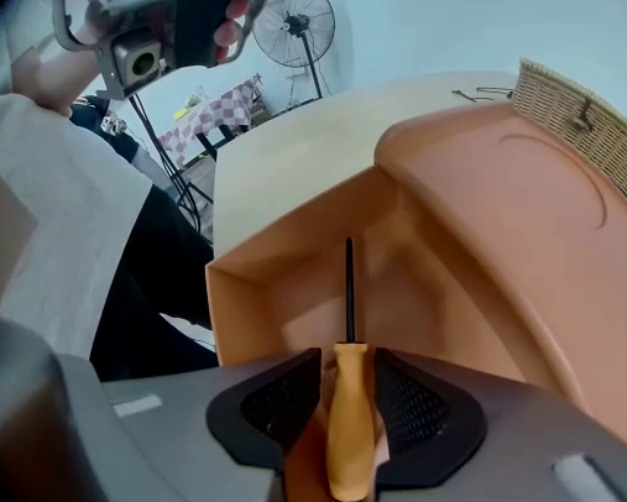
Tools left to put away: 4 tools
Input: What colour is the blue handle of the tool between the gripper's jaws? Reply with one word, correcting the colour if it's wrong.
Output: Yellow
Input: Let me know the depth of the tray at 286,272. Give it in mm.
Output: 144 mm.
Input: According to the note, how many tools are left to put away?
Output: There are 4 tools left to put away.
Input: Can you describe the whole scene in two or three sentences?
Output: A gripper holds a screwdriver with a yellow handle above an open orange container on a pale table, with a wicker basket nearby. A person in a light top and dark trousers is at the left, with a hand on another device. In the background are a standing fan and a table with a checkered cloth.
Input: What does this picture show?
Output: A gripper with black jaws is holding a screwdriver over an open orange container on a table.
